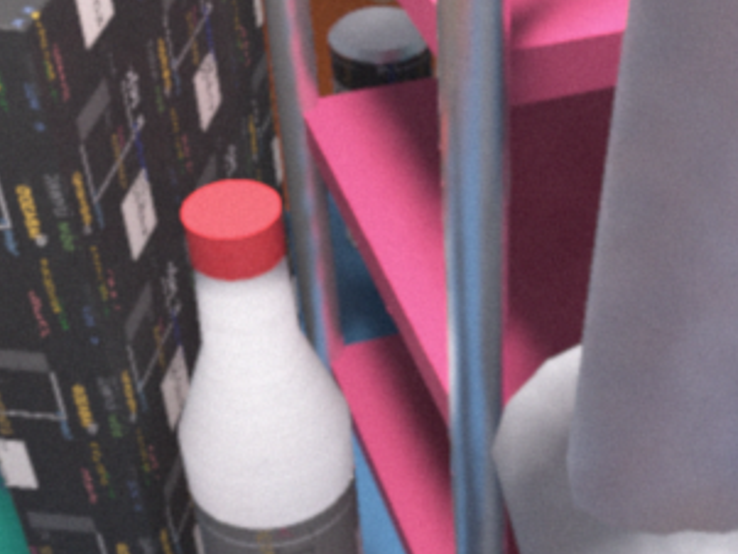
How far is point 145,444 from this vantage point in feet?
1.733

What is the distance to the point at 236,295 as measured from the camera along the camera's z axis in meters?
0.449

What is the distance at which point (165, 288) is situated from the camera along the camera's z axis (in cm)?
53.7

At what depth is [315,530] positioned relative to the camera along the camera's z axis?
502 millimetres

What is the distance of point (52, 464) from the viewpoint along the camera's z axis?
20.73 inches
